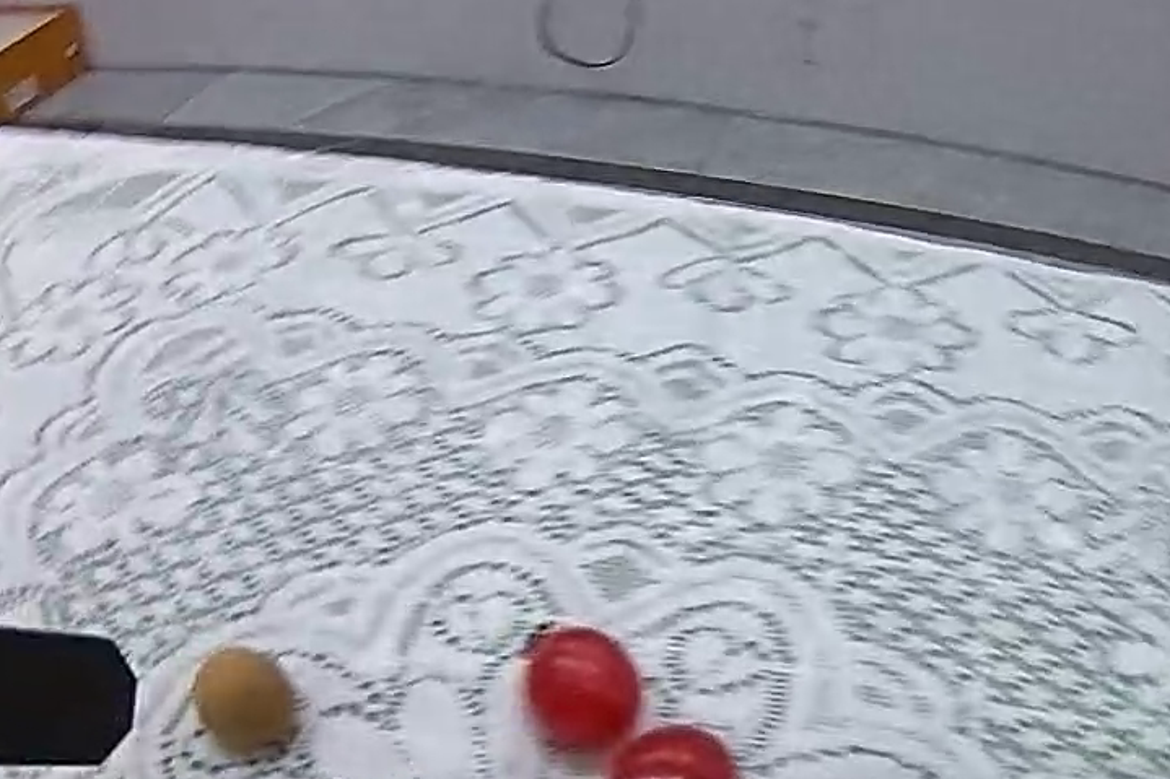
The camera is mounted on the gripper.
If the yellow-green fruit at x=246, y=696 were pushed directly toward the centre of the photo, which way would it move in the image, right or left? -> Right.
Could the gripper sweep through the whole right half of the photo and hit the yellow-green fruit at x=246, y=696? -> No.
